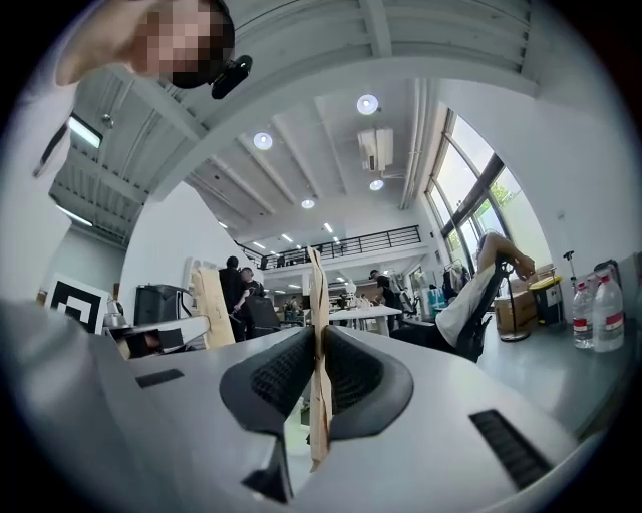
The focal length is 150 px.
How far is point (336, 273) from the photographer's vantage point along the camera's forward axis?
20.817 ft

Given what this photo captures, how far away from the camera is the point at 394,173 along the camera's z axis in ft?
15.83

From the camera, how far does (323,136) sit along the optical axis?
13.520 ft

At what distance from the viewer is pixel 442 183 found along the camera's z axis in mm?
3593

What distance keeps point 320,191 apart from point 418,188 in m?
3.93

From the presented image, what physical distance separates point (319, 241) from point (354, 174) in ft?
10.46

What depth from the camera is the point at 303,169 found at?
16.817 feet

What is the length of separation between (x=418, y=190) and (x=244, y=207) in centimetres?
751.7

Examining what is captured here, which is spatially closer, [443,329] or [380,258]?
[443,329]

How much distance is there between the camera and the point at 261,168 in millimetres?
5058

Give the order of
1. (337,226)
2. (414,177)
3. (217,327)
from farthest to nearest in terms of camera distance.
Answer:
(337,226) > (414,177) > (217,327)

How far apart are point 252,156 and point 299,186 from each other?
2262 millimetres

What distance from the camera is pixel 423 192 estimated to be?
472.6 centimetres

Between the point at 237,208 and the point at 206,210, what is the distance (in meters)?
3.67

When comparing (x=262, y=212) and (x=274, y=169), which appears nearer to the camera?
(x=274, y=169)

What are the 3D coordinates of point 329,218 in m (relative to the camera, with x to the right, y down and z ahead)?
(0.322, -1.508, 6.425)

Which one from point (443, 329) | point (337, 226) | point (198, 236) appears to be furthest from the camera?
point (337, 226)

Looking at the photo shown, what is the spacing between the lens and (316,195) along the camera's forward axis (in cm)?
653.7

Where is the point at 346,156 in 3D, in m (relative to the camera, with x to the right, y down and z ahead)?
(0.865, -3.433, 4.779)

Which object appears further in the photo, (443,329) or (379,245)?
(379,245)

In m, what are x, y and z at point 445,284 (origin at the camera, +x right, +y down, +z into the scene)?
(3.501, 0.860, 3.540)

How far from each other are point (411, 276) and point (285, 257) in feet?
19.37

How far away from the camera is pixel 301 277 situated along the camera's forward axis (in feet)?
21.66
